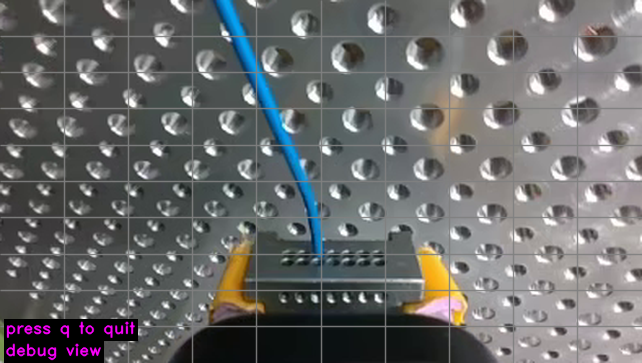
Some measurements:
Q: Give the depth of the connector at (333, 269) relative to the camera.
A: ~115 millimetres.
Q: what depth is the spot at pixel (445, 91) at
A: ~137 millimetres.
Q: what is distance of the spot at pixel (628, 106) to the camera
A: ~130 millimetres.
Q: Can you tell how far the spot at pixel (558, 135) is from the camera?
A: ~140 millimetres.
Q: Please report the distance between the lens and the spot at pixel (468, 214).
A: ~167 millimetres.
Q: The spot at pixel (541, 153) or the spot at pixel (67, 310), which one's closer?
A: The spot at pixel (541, 153).
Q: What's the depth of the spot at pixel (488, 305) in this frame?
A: ~201 millimetres.
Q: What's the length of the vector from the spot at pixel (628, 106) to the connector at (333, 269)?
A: ~89 millimetres.
